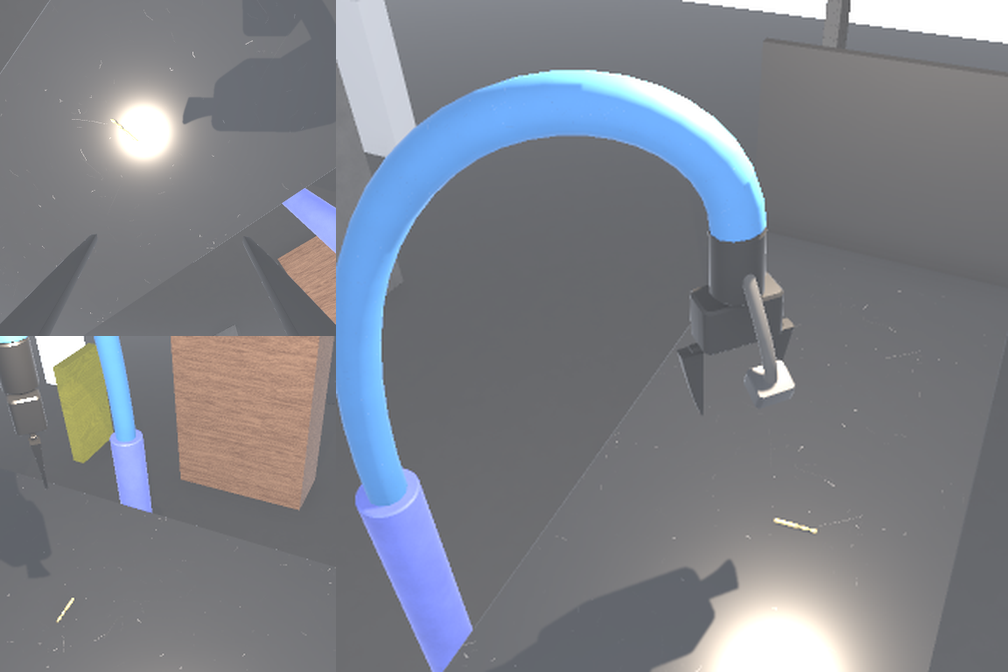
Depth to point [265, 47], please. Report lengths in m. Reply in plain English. About 0.289 m from the camera.
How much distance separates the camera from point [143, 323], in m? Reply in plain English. 1.780 m from the camera.
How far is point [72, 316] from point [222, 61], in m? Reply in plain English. ~0.703 m
